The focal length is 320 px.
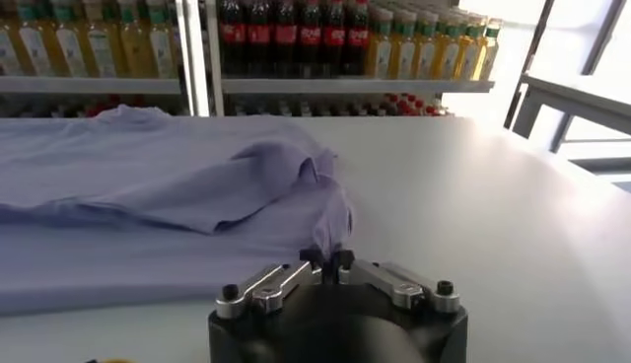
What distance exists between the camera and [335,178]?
1.078ft

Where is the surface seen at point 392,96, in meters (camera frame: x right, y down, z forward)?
(0.290, -0.339, 1.264)

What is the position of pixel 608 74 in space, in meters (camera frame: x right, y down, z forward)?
(1.792, -0.669, 1.981)

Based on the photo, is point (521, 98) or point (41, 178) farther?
point (521, 98)

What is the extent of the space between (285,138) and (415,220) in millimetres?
193

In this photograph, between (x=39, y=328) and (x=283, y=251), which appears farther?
(x=283, y=251)

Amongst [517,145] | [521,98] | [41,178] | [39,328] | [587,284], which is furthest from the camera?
[521,98]

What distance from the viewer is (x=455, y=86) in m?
1.062

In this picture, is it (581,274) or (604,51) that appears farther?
(604,51)

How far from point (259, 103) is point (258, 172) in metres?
0.990

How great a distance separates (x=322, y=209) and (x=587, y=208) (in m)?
0.261

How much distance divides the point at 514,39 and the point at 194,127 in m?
1.861

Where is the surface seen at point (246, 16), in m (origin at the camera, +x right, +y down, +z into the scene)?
(-0.199, -0.462, 0.891)

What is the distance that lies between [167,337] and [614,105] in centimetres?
93.0

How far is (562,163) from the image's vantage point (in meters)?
0.398

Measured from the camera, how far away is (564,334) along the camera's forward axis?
18.9cm

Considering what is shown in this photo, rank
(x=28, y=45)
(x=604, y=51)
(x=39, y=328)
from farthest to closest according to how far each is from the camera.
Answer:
(x=604, y=51) > (x=28, y=45) > (x=39, y=328)

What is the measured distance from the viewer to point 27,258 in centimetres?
20.7

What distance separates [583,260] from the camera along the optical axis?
24.6 cm

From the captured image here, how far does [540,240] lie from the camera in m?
0.264

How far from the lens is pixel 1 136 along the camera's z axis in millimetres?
352

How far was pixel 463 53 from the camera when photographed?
1036 mm

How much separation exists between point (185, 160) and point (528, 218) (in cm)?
33.9
